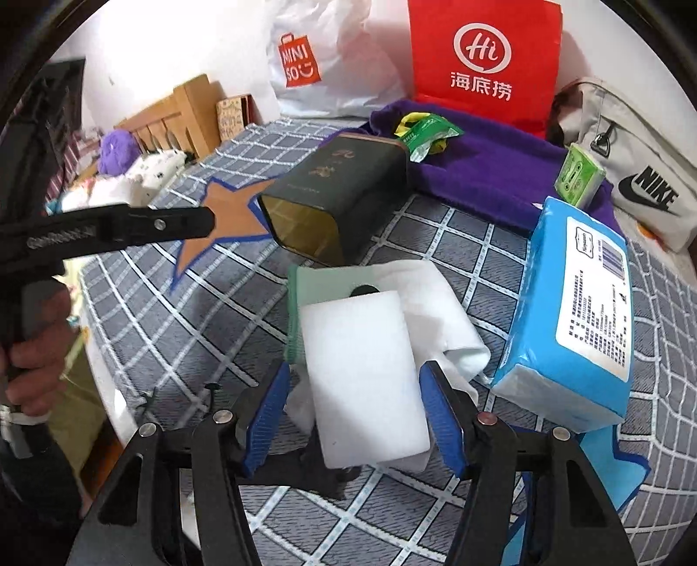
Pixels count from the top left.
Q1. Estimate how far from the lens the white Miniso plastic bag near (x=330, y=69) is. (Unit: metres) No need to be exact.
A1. roughly 0.30 m

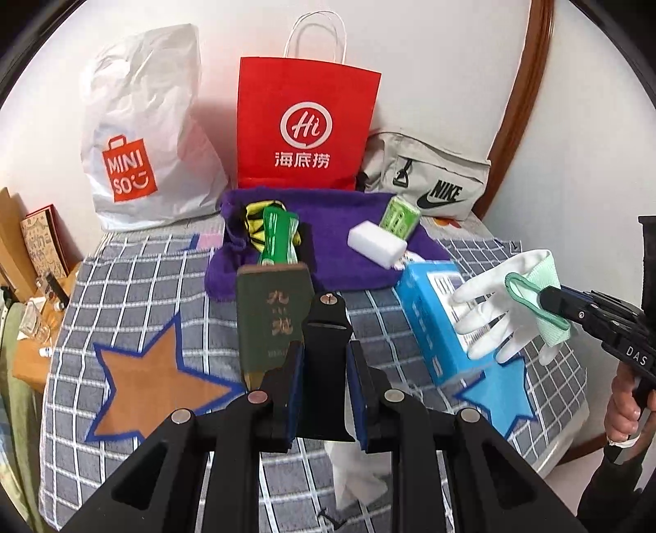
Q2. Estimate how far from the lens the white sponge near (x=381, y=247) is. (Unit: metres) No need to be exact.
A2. roughly 0.36 m

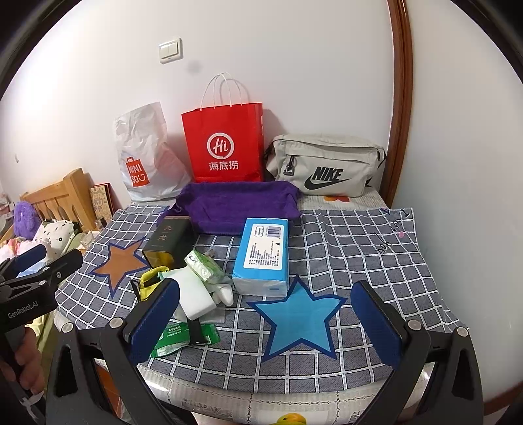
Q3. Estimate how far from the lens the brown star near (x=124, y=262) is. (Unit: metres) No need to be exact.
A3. roughly 0.41 m

